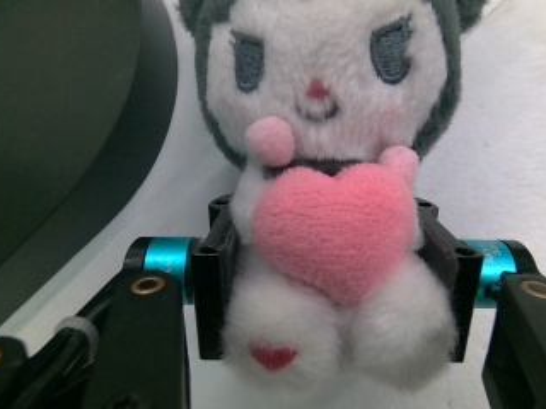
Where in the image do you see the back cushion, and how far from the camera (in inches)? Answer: Not in this picture.
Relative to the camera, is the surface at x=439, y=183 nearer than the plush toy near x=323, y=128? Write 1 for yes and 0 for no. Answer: 0
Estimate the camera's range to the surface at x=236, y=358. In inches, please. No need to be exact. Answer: 3 inches.
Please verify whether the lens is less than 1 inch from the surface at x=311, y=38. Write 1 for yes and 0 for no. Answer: 0
